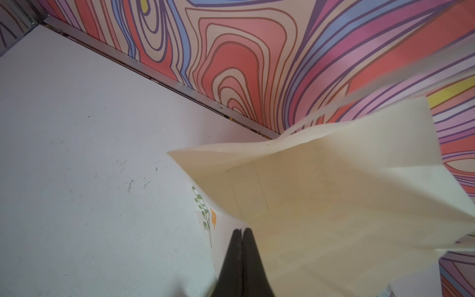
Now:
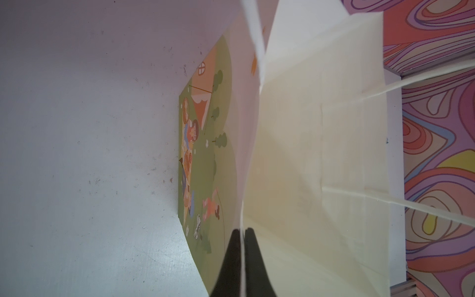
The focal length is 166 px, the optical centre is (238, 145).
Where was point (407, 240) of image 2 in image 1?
out of view
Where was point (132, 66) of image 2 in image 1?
[73, 177]
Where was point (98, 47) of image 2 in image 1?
[49, 155]
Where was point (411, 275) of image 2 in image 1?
out of view
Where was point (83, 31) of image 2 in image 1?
[44, 140]
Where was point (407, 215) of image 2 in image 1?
out of view
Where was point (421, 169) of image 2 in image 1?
out of view
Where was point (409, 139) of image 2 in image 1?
out of view
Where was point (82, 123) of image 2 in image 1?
out of view
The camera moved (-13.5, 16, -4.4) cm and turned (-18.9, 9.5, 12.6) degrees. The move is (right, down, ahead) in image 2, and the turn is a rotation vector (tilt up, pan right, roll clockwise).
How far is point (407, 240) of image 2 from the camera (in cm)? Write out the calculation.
In image 1: out of view, so can't triangulate
Depth ≈ 63.5 cm
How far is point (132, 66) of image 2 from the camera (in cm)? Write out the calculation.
In image 1: (73, 177)
Lens distortion: small, but non-square pixels can throw off triangulation
Depth ≈ 29.4 cm
